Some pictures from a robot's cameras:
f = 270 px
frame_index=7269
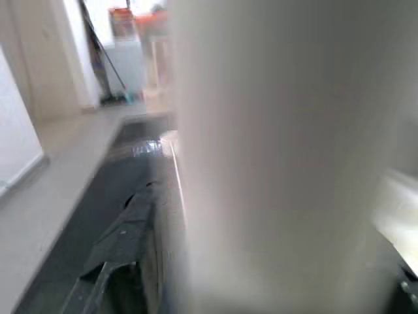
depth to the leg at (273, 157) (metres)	0.06
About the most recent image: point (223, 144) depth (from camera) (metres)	0.06
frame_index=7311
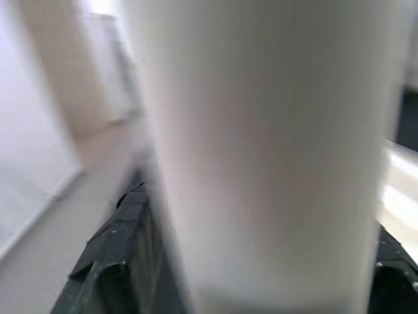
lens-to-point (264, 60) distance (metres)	0.04
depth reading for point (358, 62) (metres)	0.04
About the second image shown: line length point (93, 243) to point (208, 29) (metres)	0.05
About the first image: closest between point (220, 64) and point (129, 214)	point (220, 64)
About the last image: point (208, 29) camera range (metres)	0.04
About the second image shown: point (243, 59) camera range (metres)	0.04
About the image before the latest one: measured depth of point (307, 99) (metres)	0.05
